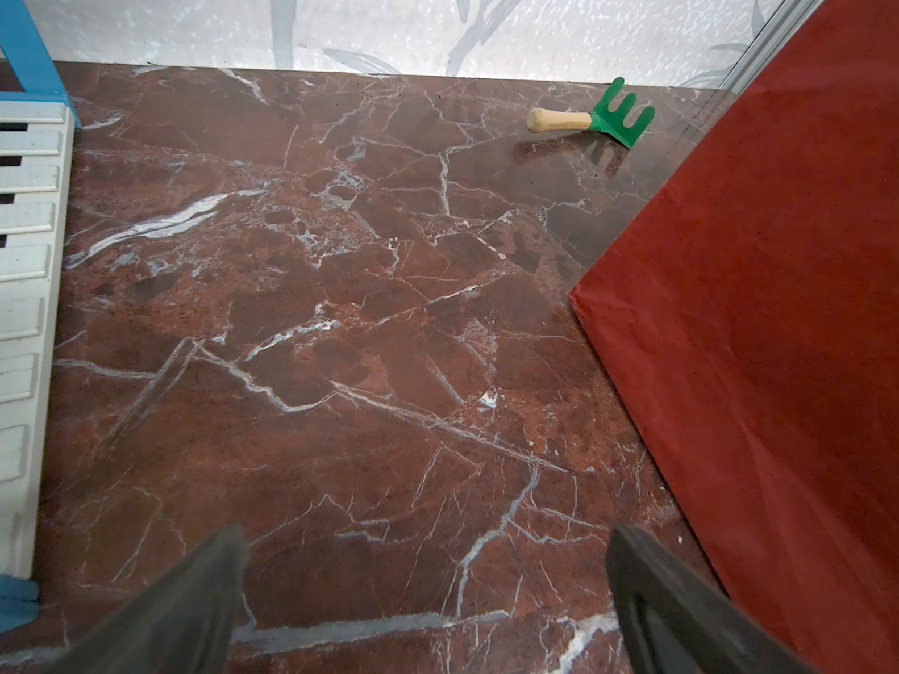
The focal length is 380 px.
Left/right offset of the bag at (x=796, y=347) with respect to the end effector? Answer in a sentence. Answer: The left-right offset of the bag at (x=796, y=347) with respect to the end effector is 16.1 centimeters right.
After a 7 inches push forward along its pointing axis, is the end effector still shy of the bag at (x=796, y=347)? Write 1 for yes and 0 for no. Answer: 0
